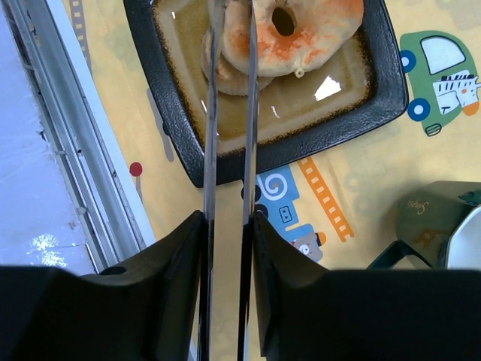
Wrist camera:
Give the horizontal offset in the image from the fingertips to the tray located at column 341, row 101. right 9.1cm
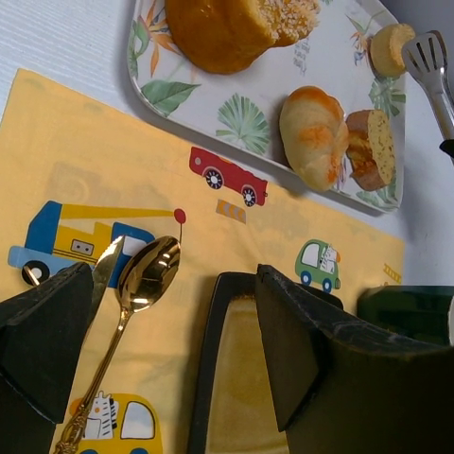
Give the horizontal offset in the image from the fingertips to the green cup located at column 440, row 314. right 27.8cm
